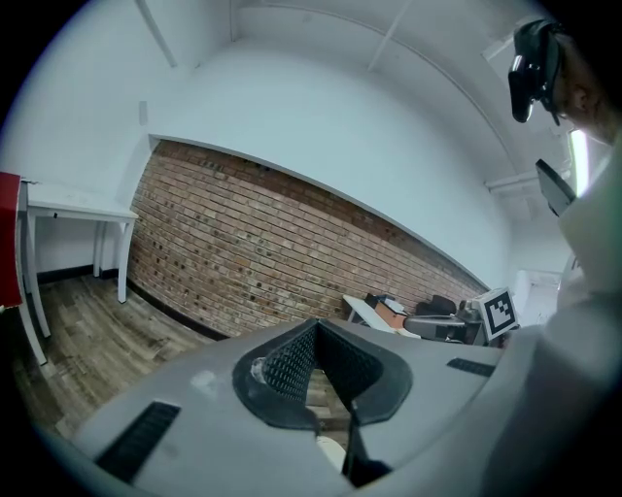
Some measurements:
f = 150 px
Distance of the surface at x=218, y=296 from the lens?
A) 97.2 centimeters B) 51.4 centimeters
A)
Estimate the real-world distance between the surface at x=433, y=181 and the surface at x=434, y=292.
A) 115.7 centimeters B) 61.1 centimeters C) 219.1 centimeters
A)
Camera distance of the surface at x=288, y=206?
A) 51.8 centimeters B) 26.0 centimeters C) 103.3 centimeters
C)
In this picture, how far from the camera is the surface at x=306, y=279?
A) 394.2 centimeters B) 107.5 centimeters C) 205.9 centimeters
B)
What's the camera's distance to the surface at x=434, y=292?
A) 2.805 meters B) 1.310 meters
B)
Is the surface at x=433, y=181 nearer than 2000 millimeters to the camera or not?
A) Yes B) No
A)
